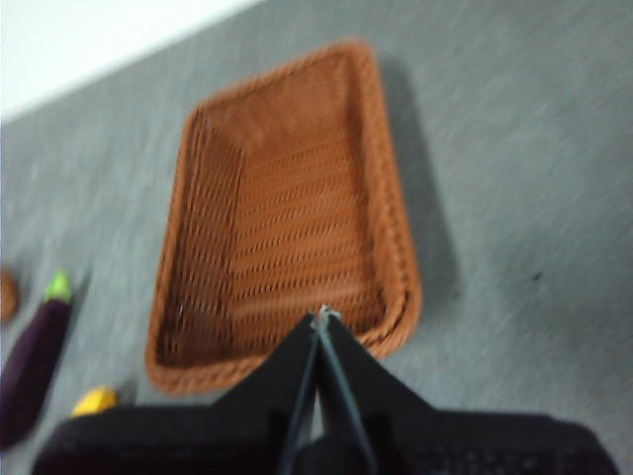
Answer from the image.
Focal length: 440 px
viewer distance to point column 29, row 125 (cm) = 71.9
farther from camera (point column 97, row 135 vs point column 354, row 152) = point column 97, row 135
depth to point column 501, row 277 (cm) = 30.2
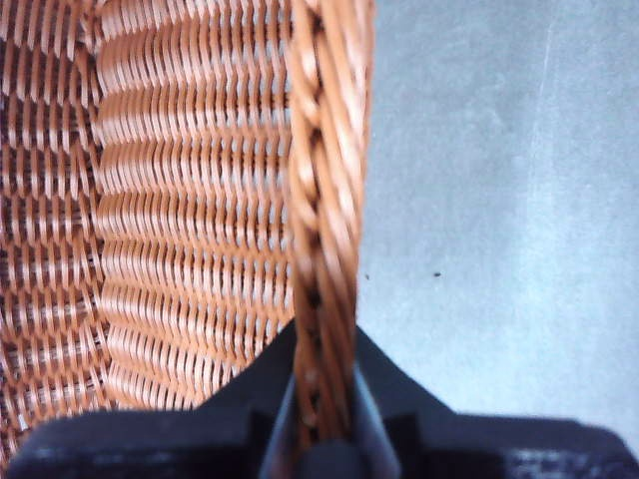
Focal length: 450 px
viewer distance to point column 83, row 141 (cm) = 24.1
farther from camera (point column 548, row 266 vs point column 72, row 37) = point column 548, row 266
depth to point column 588, row 357 (cm) = 32.3
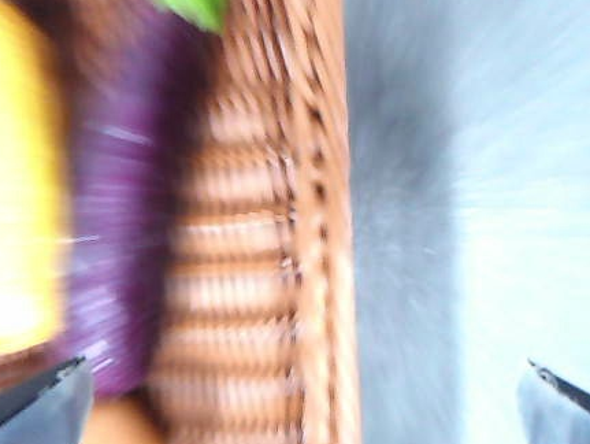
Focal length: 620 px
viewer distance to point column 489, row 392 (cm) = 22.3
depth to point column 488, row 411 (cm) = 22.4
